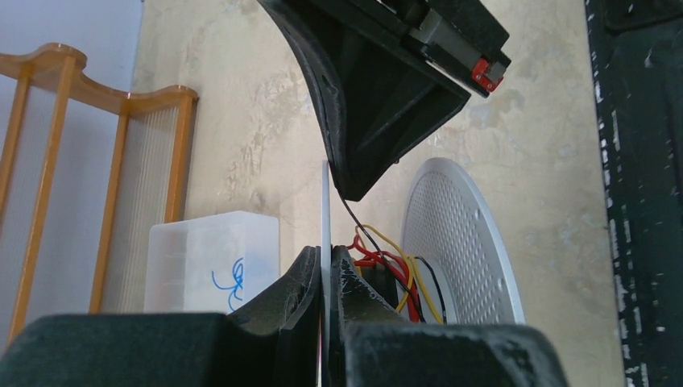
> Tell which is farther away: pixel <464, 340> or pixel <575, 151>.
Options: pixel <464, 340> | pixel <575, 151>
pixel <575, 151>
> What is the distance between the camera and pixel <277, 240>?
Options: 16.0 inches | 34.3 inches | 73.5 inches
16.0 inches
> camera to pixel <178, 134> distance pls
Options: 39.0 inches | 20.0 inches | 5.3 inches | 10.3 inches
20.0 inches
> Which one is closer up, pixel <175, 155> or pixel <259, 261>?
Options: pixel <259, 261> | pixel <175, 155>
pixel <259, 261>
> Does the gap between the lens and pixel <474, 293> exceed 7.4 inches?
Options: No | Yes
No
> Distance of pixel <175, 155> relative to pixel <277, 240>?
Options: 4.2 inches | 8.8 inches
8.8 inches
